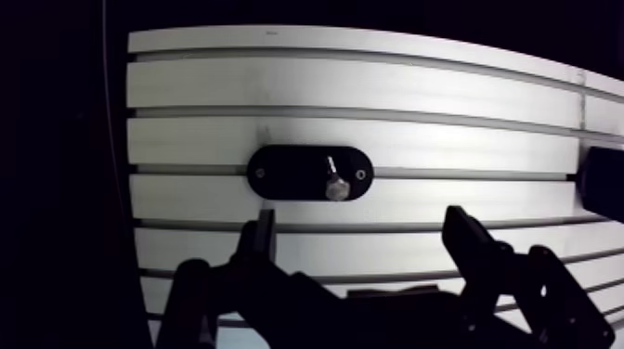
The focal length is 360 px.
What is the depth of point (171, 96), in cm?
28.5
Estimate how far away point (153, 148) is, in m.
0.291
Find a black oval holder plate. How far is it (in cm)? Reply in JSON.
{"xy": [289, 175], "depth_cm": 28.6}
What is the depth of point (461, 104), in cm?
29.4
